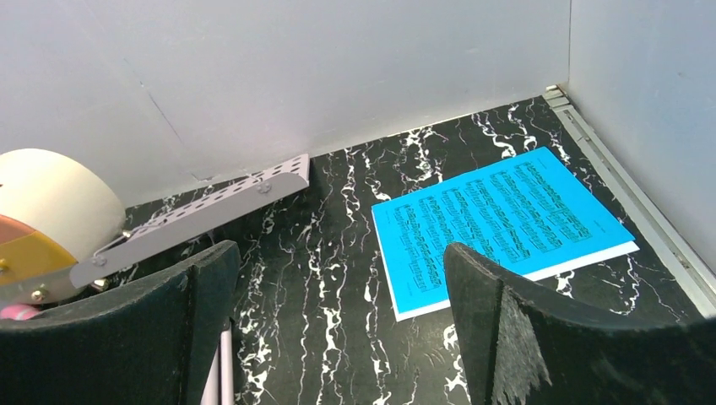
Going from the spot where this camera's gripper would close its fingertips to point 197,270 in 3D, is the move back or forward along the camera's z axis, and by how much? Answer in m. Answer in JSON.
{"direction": "back", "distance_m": 0.038}

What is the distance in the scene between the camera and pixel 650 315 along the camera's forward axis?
37.3 cm

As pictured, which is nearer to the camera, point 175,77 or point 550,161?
point 550,161

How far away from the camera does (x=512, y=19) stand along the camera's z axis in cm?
61.8

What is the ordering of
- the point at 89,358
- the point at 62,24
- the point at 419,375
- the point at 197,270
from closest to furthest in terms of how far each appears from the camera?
the point at 89,358, the point at 197,270, the point at 419,375, the point at 62,24

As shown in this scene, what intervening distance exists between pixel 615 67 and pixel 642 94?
0.223 ft

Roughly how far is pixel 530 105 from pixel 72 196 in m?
0.84

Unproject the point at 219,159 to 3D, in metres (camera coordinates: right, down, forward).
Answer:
(-0.315, -0.107, 0.824)

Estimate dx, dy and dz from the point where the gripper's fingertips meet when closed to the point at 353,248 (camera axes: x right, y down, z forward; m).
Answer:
(0.000, 0.048, 0.419)

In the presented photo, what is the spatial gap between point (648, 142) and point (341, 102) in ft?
1.64

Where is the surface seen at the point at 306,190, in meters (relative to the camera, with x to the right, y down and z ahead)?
(-0.100, -0.031, 0.710)

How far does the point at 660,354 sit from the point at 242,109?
0.78 meters

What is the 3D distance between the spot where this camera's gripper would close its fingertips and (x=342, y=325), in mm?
358

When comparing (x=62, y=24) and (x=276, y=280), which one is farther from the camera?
(x=62, y=24)

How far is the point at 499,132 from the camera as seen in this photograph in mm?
648

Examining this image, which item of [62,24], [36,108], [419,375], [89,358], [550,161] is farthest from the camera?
[36,108]

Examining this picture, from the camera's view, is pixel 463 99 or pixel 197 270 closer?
pixel 197 270

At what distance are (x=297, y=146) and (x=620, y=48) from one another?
58.0 centimetres

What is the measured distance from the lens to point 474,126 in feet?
2.23

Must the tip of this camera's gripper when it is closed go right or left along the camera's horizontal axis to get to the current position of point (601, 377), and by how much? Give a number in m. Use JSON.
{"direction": "right", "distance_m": 0.046}

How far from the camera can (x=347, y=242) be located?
0.58 meters

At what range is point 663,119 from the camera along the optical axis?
0.43m

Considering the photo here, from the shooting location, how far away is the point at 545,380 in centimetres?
7.1

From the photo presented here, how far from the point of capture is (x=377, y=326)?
0.46 m

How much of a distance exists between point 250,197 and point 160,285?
0.47 metres

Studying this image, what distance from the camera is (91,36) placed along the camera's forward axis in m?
0.66

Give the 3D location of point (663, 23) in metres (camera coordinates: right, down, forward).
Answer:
(0.338, -0.203, 0.402)
